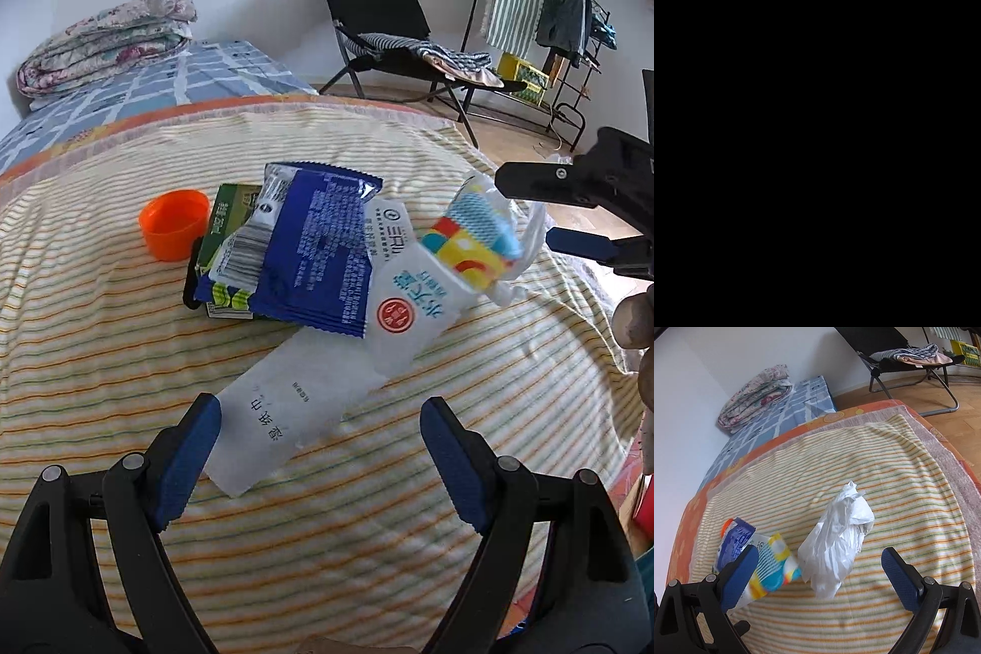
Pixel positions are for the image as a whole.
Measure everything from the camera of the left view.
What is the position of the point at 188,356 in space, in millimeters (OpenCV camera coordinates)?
(-69, 15, 144)

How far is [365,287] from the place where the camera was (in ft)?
0.401

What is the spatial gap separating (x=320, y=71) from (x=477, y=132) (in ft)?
3.050

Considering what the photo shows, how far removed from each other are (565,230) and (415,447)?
0.620ft

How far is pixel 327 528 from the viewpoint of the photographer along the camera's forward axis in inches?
4.46

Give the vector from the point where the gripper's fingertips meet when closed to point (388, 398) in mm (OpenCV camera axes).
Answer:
(35, 5, 17)

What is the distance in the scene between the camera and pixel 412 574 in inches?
4.18

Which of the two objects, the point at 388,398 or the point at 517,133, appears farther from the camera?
the point at 517,133

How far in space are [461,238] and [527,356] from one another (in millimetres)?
104

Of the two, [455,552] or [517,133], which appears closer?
[455,552]

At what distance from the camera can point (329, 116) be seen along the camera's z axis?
312 millimetres

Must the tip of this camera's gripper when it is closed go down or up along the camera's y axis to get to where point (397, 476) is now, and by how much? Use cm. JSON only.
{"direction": "down", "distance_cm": 3.8}

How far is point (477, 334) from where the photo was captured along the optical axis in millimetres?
179

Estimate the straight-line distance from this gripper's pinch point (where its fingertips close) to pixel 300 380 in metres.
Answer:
0.020

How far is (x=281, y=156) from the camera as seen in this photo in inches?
9.75

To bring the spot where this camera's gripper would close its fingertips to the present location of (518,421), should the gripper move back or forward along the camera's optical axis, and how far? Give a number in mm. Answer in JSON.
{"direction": "forward", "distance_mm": 20}

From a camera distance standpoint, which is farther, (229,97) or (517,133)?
(517,133)

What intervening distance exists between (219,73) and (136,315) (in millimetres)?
729

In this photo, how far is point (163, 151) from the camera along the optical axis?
236 millimetres

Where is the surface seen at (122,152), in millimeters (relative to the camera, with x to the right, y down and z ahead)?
(-212, -181, 232)

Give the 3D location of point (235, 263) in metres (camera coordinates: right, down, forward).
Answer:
(-0.036, -0.025, 0.116)

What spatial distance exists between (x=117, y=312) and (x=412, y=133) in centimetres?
37.3

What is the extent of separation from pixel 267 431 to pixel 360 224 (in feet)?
0.307

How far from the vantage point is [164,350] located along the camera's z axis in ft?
0.468

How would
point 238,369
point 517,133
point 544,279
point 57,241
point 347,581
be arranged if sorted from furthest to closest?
point 517,133 > point 544,279 > point 57,241 > point 238,369 > point 347,581

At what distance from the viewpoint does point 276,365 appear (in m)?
0.117

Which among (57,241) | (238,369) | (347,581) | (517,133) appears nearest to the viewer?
(347,581)
